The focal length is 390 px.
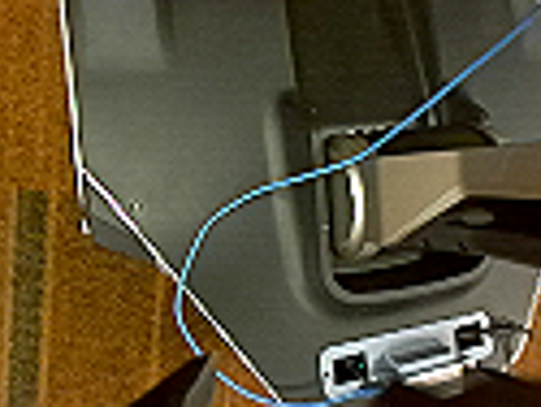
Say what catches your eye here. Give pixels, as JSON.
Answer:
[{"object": "blue cable", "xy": [227, 209]}]

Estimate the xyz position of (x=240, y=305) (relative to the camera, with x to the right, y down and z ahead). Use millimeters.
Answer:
(-32, 107, 413)

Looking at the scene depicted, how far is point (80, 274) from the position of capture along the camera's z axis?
649 millimetres

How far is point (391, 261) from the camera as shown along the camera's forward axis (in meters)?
0.47

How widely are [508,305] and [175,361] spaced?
0.53 m

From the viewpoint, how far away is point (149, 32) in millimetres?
395

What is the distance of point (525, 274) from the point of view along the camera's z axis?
1.633 ft

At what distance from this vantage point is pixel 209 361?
12.5 centimetres

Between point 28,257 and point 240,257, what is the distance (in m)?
0.42

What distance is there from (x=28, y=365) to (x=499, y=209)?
0.71 m

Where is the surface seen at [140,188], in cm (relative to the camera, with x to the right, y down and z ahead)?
(-12.9, -1.5, 38.8)

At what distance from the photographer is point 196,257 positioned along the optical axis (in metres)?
0.40

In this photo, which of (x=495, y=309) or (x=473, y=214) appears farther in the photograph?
(x=495, y=309)

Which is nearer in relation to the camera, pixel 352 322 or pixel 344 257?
pixel 344 257

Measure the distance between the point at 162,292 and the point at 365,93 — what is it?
1.542 ft

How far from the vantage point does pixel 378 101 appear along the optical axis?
1.583ft

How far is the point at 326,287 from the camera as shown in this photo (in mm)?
398

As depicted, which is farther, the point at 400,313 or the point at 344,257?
the point at 400,313
